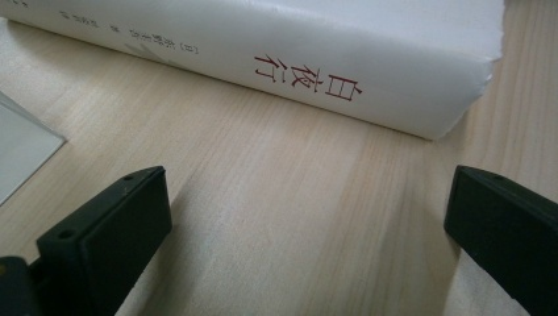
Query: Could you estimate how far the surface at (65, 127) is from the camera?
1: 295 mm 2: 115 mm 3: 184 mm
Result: 2
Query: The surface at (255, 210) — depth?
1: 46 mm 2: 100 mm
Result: 2
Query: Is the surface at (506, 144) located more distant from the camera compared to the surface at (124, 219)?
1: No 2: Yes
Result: 2
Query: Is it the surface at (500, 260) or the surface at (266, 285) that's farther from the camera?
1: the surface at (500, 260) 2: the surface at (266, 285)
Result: 2
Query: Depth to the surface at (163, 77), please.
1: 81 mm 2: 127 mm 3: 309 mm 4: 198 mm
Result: 2
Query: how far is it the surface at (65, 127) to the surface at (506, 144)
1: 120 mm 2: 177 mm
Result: 2
